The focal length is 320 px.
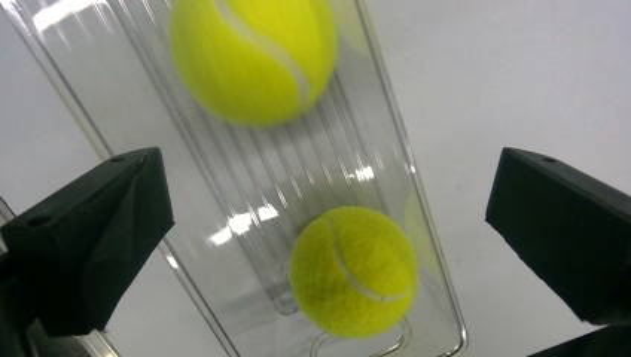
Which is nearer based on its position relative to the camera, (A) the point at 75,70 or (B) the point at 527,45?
(A) the point at 75,70

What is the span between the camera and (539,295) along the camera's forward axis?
0.790 ft

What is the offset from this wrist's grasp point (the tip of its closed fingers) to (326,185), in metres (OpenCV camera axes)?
(0.002, 0.008, 0.088)

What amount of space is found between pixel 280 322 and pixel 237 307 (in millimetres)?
32

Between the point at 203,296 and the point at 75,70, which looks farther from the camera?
the point at 203,296

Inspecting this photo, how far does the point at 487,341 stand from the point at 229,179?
0.755ft

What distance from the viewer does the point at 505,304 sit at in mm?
240

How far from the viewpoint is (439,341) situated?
0.798 feet

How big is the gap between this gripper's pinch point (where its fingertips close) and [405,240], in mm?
61

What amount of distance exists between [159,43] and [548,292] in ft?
1.008

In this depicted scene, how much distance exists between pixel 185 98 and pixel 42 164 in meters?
0.085

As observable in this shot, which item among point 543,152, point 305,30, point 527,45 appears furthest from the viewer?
point 543,152

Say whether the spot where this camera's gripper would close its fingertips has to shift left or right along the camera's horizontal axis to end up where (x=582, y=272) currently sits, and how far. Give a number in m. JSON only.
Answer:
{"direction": "right", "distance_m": 0.043}

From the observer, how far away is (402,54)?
0.178 meters

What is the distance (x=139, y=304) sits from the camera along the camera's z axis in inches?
8.04

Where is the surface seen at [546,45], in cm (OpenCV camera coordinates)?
(13.4, -7.7, 18.6)

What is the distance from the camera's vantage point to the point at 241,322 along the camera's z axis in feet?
0.712

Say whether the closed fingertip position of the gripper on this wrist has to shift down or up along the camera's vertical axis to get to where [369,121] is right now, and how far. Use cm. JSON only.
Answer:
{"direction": "up", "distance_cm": 2.9}

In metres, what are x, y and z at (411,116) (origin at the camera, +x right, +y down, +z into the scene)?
(0.056, -0.036, 0.189)

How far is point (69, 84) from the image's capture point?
0.163 metres

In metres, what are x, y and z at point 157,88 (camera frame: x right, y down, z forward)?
(-0.083, -0.047, 0.169)

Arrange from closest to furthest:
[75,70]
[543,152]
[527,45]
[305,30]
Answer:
[305,30] → [75,70] → [527,45] → [543,152]

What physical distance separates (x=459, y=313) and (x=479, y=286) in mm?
26

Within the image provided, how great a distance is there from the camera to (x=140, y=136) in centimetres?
17.5

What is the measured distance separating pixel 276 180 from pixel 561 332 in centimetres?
25.8

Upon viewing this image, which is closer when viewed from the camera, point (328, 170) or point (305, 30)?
point (305, 30)

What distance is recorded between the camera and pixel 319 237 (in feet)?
0.461
